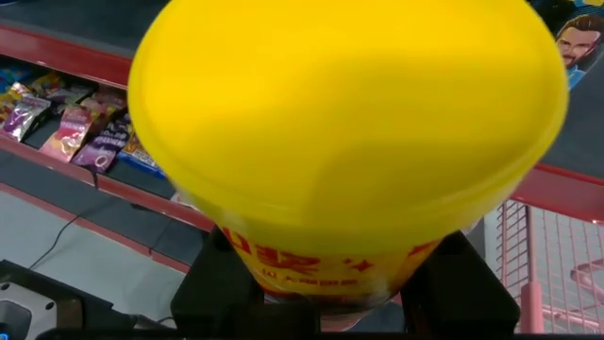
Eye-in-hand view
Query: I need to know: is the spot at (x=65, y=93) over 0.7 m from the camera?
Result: yes
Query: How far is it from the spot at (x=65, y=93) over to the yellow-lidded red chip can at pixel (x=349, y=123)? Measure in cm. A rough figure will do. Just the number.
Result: 120
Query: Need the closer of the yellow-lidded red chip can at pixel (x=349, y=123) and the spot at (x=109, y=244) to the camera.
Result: yellow-lidded red chip can at pixel (x=349, y=123)
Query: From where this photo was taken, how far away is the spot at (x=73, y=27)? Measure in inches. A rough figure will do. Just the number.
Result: 16
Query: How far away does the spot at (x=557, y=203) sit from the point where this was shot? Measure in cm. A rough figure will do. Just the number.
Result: 27
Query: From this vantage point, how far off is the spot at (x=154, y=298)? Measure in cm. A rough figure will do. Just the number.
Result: 111
